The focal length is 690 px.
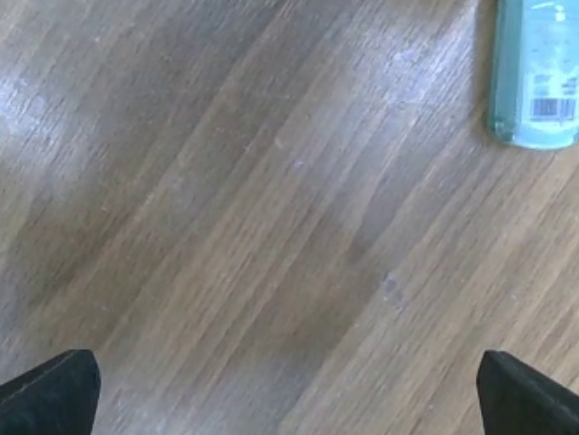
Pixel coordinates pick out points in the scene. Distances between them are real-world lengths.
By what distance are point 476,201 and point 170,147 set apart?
0.087m

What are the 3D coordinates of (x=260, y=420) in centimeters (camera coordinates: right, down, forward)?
(-0.8, 5.7, 19.0)

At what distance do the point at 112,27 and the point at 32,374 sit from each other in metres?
0.083

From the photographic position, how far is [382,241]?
0.190 meters

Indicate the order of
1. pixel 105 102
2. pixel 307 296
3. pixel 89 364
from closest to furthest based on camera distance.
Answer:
pixel 89 364
pixel 105 102
pixel 307 296

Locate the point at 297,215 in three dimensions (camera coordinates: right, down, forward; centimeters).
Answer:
(0.2, 0.0, 18.3)

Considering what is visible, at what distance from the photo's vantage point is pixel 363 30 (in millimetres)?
180

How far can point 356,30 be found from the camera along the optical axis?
0.179 m

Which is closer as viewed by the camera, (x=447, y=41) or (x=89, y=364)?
(x=89, y=364)

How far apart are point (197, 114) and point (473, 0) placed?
0.261 ft

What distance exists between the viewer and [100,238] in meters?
0.172

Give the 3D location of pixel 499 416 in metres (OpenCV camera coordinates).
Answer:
(0.041, 0.039, 0.130)

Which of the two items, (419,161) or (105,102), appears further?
(419,161)

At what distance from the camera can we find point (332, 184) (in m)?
0.184

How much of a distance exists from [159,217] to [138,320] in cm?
2.8

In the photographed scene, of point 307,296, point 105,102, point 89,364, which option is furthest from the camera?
point 307,296

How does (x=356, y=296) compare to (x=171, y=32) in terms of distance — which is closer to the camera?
(x=171, y=32)

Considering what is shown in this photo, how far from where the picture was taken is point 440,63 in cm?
18.6

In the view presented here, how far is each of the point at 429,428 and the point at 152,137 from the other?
119 mm

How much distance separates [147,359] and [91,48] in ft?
0.258

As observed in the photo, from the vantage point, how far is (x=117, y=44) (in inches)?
6.55

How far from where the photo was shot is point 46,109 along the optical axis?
16.5 centimetres

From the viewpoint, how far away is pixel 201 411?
0.186 metres
